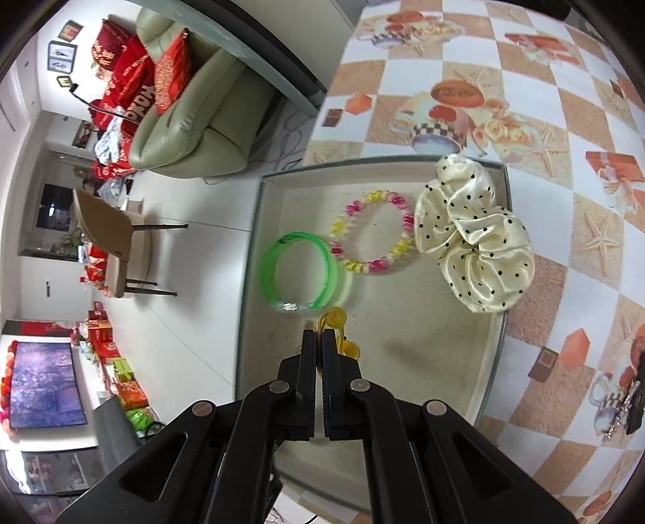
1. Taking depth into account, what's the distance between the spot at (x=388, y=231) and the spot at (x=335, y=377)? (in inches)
approximately 5.3 inches
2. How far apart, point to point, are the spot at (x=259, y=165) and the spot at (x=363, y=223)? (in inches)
approximately 41.8 inches
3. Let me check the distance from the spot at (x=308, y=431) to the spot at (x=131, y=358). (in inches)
approximately 116.7 inches
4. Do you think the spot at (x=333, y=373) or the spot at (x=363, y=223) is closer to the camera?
the spot at (x=333, y=373)
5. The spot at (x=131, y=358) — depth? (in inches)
approximately 80.8 inches
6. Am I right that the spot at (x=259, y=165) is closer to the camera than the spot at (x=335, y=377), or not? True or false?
false
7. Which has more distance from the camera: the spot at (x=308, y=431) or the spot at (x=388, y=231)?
the spot at (x=388, y=231)
